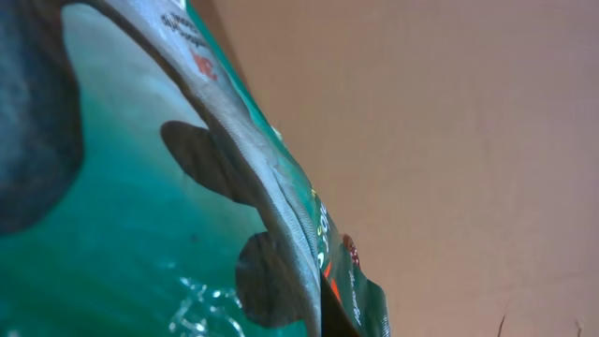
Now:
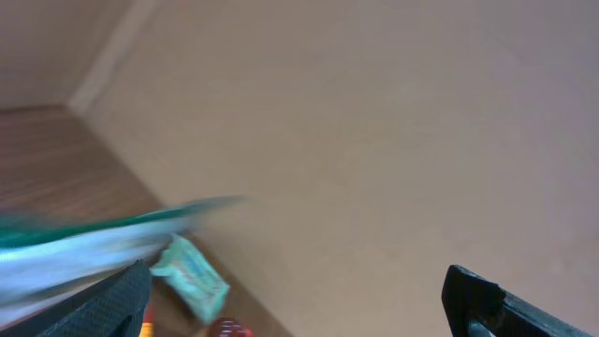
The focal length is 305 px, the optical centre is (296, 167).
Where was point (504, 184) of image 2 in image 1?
out of view
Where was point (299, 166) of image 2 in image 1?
[446, 97]
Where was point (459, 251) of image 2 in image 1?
[553, 236]
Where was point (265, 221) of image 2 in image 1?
[370, 145]
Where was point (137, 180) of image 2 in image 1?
[228, 40]
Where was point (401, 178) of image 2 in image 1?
[546, 149]
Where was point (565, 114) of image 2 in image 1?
out of view
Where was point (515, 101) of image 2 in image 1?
out of view
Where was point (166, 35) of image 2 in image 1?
out of view
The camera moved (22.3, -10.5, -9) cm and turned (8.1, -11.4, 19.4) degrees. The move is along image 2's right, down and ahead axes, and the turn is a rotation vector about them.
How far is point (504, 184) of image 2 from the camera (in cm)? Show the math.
Same point in image 1: out of view, so can't triangulate
Depth by eye ≈ 37.8 cm
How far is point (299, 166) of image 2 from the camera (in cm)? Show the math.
Same point in image 1: (446, 97)
Lens distortion: small
With the camera's turn undone = (446, 97) rotated by (-8.1, 11.4, -19.4) degrees = (493, 75)
Parallax in x = 493 − 299 = 194 px
Pixels from centre = 493 − 296 = 197 px
Depth = (focal length × move right − pixels from centre × move ahead) / parallax = (305 × 22.3 − 197 × (-9)) / 194 = (6801.5 − (-1773)) / 194 = 8574.5 / 194 = 44.2 cm
